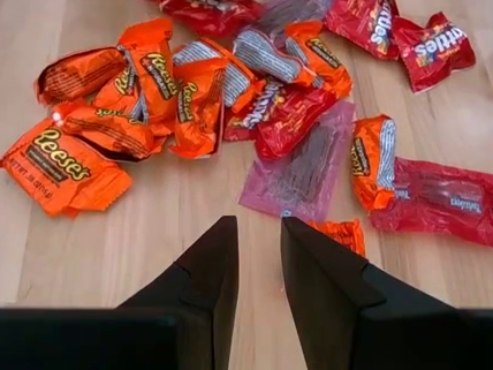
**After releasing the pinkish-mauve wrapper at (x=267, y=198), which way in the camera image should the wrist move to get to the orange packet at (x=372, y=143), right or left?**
Right

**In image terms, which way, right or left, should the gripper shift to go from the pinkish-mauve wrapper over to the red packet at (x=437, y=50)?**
Right

